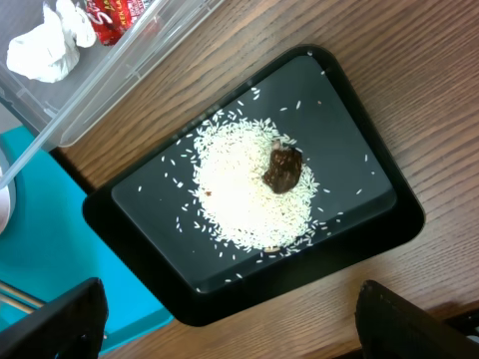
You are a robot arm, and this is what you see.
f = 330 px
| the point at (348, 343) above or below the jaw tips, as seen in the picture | below |
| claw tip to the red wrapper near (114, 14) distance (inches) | 10 |
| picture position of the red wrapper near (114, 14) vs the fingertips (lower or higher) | higher |
